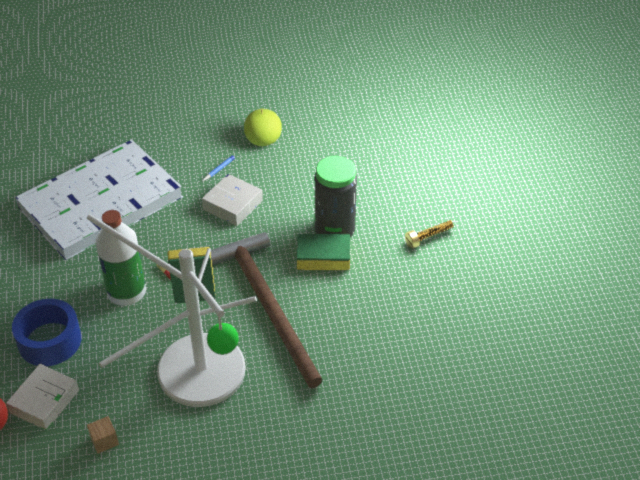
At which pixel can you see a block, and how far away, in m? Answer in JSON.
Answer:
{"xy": [102, 434], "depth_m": 1.553}

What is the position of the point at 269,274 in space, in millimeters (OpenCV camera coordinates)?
(-87, 60, 1816)

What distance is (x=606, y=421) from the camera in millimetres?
1608

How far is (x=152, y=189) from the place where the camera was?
75.66 inches

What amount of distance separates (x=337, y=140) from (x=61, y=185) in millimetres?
533

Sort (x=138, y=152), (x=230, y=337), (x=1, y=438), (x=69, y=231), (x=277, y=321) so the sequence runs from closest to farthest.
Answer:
(x=230, y=337) → (x=1, y=438) → (x=277, y=321) → (x=69, y=231) → (x=138, y=152)

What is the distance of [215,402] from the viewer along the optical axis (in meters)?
1.62

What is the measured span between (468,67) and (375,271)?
0.62 meters

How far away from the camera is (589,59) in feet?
7.33

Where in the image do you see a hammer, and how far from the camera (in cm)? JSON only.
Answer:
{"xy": [268, 300], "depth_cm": 174.2}

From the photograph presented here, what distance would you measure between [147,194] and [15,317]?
35.2cm

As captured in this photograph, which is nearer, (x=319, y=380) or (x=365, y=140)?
(x=319, y=380)

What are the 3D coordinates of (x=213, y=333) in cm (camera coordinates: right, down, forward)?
(-14.1, 12.4, 139.5)

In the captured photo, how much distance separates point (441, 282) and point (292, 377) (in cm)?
32.1

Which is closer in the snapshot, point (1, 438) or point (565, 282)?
point (1, 438)

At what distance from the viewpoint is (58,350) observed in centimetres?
166.3

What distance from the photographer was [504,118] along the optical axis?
82.77 inches

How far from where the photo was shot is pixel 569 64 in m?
2.22

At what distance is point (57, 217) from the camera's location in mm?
1873
